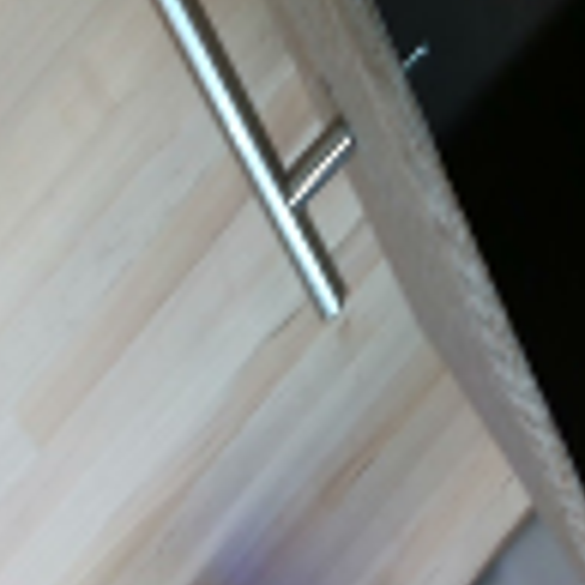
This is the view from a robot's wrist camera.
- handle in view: True
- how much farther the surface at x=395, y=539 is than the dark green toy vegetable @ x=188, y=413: No dark green toy vegetable in this image
